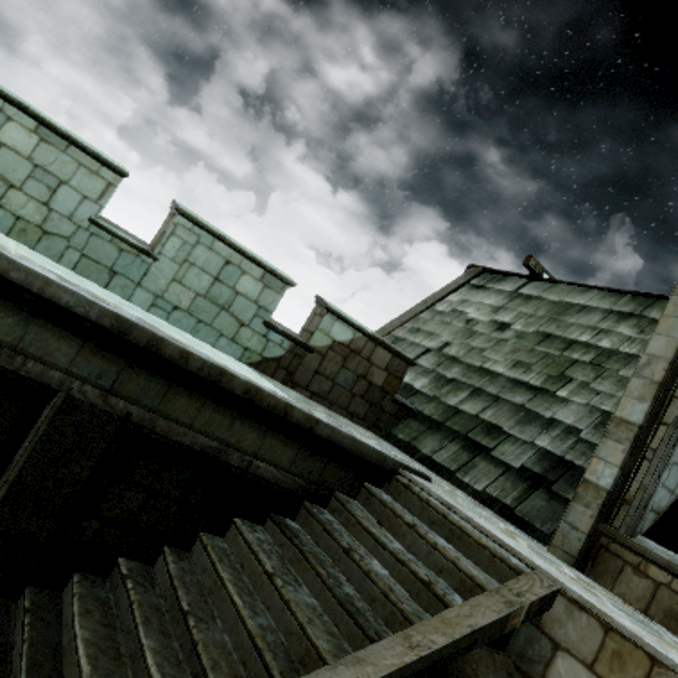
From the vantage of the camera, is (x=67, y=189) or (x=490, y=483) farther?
(x=490, y=483)

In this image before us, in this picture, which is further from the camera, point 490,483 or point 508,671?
point 490,483

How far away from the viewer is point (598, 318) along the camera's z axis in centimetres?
1235

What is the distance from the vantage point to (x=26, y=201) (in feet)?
25.8

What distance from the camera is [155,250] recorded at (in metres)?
8.80

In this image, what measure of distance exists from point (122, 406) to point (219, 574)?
1.76 metres

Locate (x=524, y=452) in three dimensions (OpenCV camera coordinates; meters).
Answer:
(3.10, 1.87, 9.69)

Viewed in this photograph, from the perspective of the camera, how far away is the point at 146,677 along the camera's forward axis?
4363 millimetres

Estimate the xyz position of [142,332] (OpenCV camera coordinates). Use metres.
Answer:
(-1.75, -0.07, 5.15)

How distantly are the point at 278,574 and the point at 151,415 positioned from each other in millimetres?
1865

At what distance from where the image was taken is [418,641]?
14.2 ft

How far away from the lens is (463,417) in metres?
11.2

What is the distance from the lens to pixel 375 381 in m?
11.3

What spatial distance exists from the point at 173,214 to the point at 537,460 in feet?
23.1

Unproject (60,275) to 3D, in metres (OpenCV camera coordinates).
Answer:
(-3.20, -0.75, 6.61)

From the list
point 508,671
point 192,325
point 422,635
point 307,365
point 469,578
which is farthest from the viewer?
point 307,365

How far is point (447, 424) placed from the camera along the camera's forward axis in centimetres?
1115

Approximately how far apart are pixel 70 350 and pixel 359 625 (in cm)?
333

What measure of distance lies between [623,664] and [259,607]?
285 centimetres

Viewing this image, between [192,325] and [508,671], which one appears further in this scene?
[192,325]

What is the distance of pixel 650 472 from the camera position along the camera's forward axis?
22.8ft

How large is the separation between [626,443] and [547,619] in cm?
319

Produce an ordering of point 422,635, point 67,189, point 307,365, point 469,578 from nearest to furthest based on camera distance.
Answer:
point 422,635
point 469,578
point 67,189
point 307,365
